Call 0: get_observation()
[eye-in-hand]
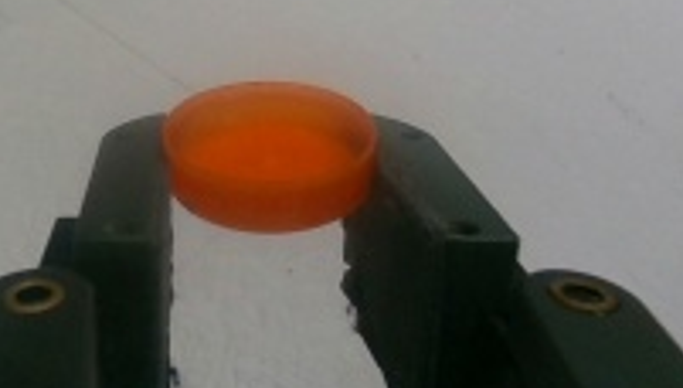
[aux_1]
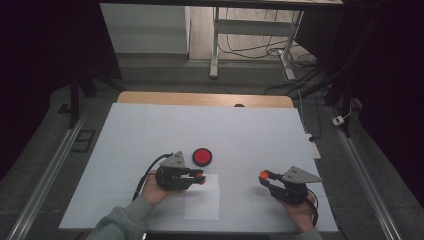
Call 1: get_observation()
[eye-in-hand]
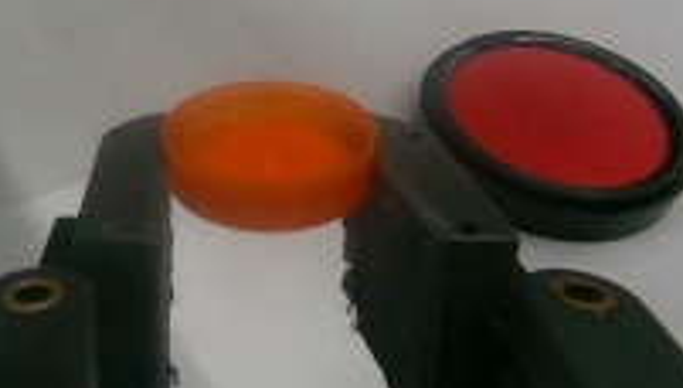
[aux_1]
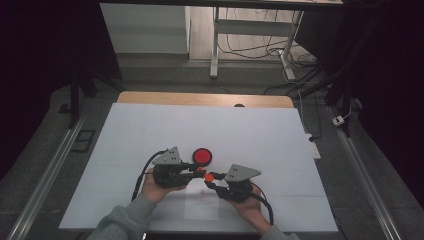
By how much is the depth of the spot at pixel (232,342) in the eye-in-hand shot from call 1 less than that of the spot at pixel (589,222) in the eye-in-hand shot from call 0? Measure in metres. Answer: 0.036 meters
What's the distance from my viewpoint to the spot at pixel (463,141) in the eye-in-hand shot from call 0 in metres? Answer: 0.208 meters
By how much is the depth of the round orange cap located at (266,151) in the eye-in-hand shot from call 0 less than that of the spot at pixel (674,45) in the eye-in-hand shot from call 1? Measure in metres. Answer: 0.155 meters
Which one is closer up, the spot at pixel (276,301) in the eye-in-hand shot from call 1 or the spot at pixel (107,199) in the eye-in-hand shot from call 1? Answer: the spot at pixel (107,199) in the eye-in-hand shot from call 1
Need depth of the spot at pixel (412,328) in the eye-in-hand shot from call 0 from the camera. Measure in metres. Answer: 0.080 meters
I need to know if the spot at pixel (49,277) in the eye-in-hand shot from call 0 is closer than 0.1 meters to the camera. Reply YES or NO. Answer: YES
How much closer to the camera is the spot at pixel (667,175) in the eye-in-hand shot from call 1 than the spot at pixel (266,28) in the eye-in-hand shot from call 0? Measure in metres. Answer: 0.033 meters
